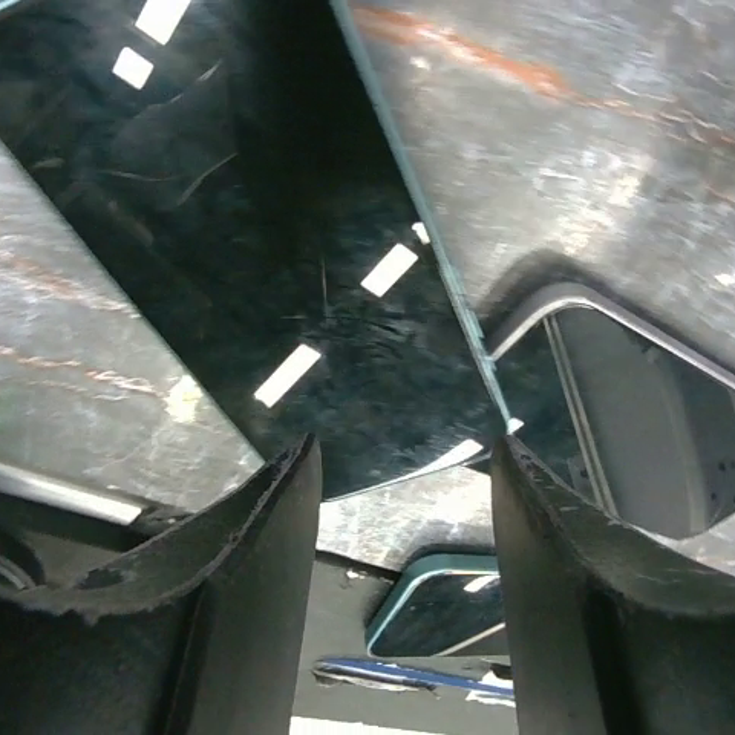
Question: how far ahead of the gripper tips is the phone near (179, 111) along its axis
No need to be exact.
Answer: 4 cm

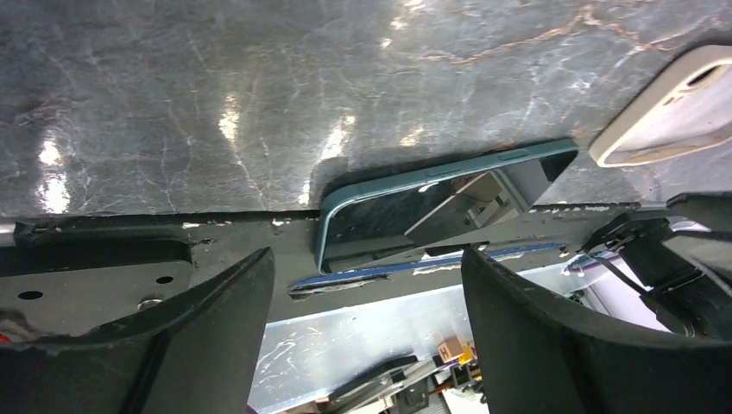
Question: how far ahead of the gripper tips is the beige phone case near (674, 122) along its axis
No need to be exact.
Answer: 10 cm

